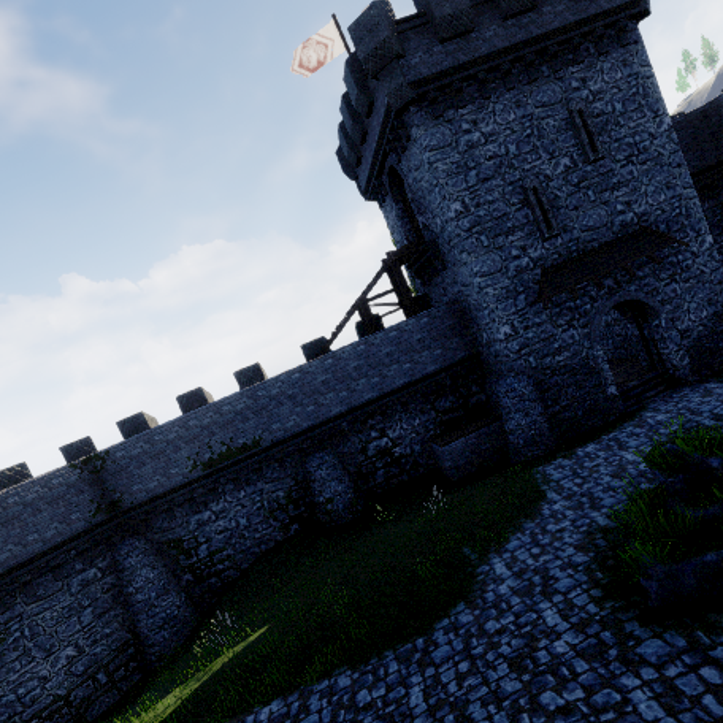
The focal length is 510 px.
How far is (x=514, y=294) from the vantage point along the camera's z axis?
19.3 metres

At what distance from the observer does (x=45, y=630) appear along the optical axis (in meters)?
18.3

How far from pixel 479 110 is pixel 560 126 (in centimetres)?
322

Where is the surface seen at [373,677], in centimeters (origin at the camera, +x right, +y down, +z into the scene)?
(25, 624, 952)

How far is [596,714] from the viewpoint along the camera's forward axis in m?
6.00

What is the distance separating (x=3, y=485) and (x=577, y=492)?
23.0 meters

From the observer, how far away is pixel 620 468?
1418 centimetres

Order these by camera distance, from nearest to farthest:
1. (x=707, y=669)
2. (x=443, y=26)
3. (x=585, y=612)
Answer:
(x=707, y=669), (x=585, y=612), (x=443, y=26)

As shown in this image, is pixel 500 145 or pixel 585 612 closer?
pixel 585 612

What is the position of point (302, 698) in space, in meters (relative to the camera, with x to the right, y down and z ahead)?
(-1.19, 6.86, 9.88)

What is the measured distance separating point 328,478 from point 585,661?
48.3 ft

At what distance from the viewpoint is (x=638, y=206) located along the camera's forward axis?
19.9 meters

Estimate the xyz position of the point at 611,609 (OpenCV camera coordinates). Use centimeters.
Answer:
(425, 422, 808)

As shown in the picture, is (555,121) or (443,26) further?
(555,121)

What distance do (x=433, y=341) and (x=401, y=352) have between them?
1491 mm

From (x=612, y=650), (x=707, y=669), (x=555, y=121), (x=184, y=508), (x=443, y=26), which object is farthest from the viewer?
(x=184, y=508)

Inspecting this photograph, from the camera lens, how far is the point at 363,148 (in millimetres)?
25228

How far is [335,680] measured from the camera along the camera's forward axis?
9.96 meters

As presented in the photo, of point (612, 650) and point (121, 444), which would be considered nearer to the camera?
point (612, 650)

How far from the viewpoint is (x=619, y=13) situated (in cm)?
1965

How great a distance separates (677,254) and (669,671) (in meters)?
18.2

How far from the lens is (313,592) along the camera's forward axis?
1523cm

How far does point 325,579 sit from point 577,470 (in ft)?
28.5
